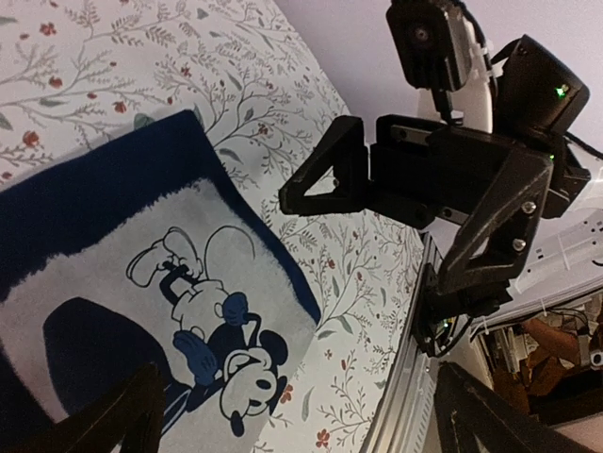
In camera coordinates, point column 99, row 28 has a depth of 21.2 centimetres.
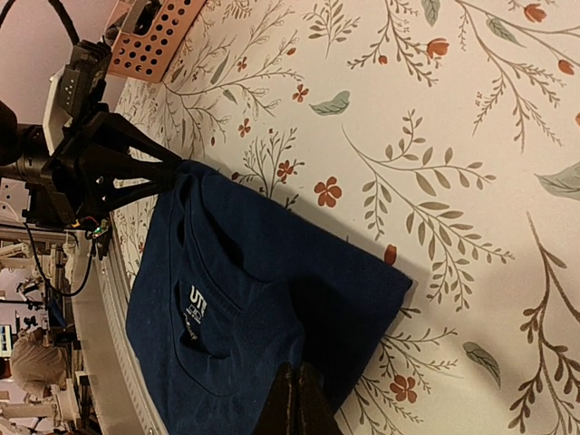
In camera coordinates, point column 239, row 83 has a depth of 23.0 centimetres.
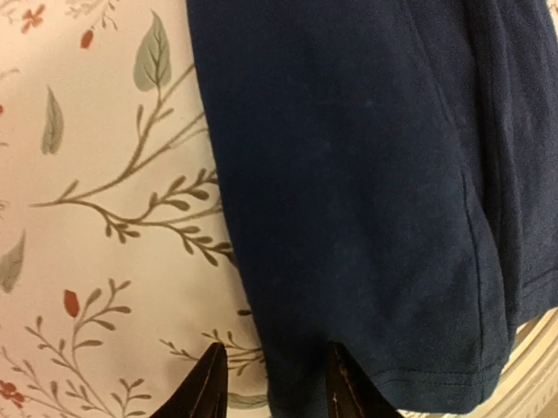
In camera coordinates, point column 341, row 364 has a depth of 7.7 centimetres.
